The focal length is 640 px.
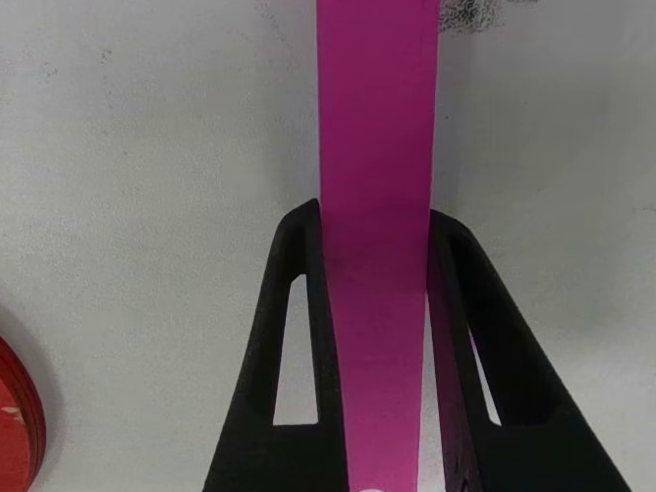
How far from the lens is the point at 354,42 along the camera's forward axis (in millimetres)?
97

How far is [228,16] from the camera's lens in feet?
0.37

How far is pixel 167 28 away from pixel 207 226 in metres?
0.04

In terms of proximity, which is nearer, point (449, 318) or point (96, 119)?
point (449, 318)

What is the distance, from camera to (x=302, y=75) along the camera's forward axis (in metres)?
0.12

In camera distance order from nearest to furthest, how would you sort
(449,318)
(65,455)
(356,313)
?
(449,318)
(356,313)
(65,455)

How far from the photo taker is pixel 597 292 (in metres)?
0.13

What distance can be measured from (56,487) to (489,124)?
132 mm

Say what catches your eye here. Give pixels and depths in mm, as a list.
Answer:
- pink bar [377,99]: 100 mm

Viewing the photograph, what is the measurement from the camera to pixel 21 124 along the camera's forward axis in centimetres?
12.2

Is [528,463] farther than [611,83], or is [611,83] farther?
[611,83]

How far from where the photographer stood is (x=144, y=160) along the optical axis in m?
0.12

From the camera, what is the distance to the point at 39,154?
12.4cm

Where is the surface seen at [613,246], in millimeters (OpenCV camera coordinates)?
(58, 0, 128)

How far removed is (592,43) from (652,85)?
0.01m

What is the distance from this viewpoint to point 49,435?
0.15 m

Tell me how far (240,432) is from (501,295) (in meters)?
0.05

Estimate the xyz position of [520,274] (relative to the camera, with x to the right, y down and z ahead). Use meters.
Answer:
(0.040, 0.006, 0.131)
